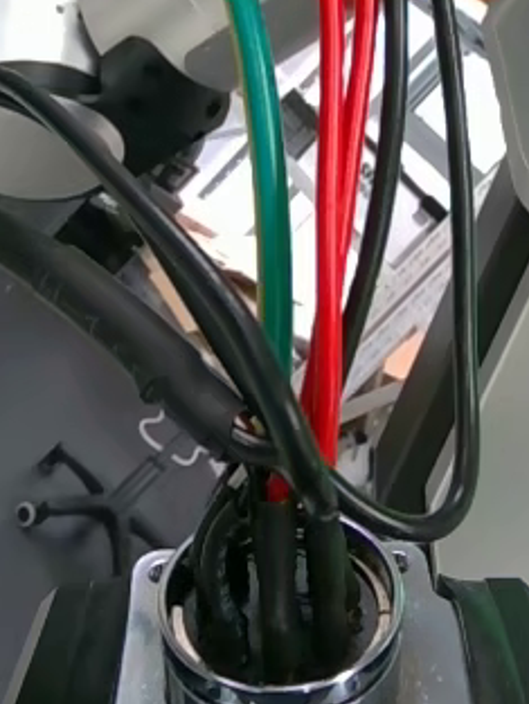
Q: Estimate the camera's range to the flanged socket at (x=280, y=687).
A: 0.093 m.
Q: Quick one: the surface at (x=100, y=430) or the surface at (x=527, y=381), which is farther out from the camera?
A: The surface at (x=100, y=430).
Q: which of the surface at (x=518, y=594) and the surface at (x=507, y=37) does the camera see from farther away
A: The surface at (x=507, y=37).
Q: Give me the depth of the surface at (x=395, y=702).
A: 0.102 m.
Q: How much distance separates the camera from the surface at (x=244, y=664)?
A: 0.099 m.
